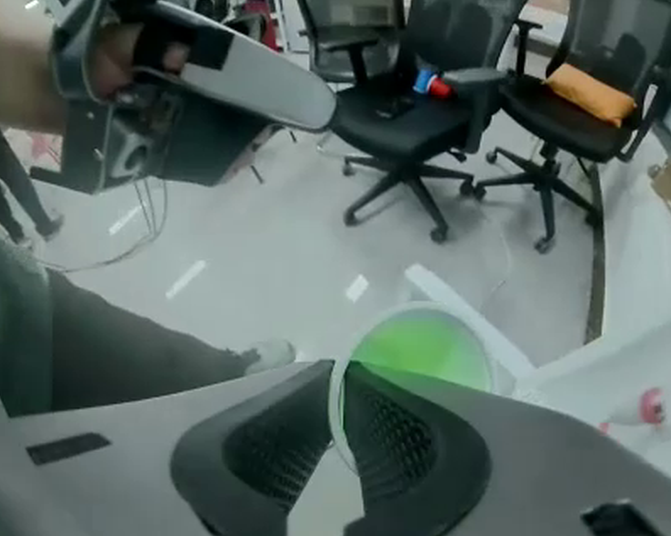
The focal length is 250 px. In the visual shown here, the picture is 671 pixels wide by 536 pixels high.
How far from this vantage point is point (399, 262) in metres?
0.94

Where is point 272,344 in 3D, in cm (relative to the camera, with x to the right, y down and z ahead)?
(-19.1, 23.5, 77.4)

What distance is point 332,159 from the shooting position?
130.0 centimetres

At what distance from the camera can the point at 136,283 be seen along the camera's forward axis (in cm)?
101.3

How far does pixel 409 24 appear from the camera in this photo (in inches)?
28.19

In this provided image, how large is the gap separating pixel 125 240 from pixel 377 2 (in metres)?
1.64

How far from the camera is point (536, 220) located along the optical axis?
0.95m

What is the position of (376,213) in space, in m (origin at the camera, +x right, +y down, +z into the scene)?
(0.174, -0.230, 1.066)

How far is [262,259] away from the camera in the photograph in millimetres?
1008

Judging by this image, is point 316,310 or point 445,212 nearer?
point 316,310

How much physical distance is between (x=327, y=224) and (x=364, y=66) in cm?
66.3

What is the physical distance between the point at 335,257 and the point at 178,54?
0.90m

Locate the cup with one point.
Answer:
(426, 357)

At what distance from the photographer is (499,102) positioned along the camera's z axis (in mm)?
700

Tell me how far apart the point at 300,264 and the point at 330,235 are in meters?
0.17

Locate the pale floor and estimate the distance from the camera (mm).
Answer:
[267,249], 1030 mm

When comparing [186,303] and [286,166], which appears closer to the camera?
[186,303]

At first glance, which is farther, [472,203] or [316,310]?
[472,203]

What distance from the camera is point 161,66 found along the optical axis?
7.9 centimetres
